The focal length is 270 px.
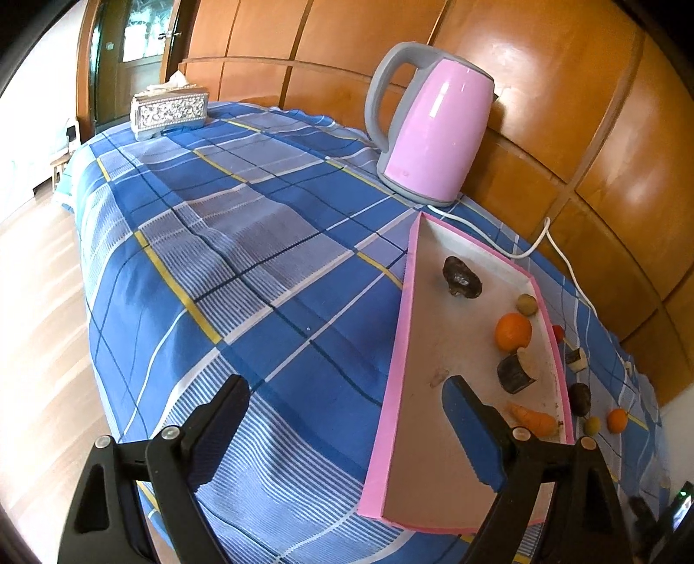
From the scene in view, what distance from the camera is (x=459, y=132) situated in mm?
295

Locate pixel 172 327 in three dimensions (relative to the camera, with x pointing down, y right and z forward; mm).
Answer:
(18, -122, 160)

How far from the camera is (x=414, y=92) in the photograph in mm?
280

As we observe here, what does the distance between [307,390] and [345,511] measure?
82mm

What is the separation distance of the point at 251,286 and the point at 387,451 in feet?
0.493

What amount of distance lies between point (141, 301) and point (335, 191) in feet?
0.881

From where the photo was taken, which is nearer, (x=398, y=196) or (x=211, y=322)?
(x=211, y=322)

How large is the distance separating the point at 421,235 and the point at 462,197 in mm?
244

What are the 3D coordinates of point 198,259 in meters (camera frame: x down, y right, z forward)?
(-0.036, -0.123, 0.197)

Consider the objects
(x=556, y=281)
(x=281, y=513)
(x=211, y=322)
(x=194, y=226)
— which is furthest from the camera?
(x=556, y=281)

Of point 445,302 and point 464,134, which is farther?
point 464,134

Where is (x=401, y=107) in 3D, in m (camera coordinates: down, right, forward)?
(-0.282, 0.082, 0.304)

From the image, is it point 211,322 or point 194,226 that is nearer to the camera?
point 211,322

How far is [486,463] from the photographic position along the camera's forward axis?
0.065 m

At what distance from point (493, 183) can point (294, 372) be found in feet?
1.739

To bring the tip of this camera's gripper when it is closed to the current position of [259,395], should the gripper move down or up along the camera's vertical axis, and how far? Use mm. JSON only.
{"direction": "down", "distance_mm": 22}

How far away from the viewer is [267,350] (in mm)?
168

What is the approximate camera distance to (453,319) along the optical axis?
23.3 cm

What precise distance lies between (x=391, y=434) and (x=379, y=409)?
0.043 m

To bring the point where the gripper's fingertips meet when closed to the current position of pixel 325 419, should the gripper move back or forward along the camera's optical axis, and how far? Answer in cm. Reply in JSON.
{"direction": "forward", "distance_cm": 2.3}

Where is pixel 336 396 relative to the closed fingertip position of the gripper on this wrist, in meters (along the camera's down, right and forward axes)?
(0.026, -0.006, 0.034)

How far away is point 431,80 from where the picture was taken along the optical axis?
254 mm

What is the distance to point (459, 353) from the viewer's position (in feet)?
0.690

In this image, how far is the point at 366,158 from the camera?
44.8 cm

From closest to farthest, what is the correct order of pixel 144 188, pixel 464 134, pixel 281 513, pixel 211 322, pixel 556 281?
pixel 281 513, pixel 211 322, pixel 144 188, pixel 464 134, pixel 556 281

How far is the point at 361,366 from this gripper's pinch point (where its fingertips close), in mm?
56

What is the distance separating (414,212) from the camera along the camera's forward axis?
35.3 centimetres
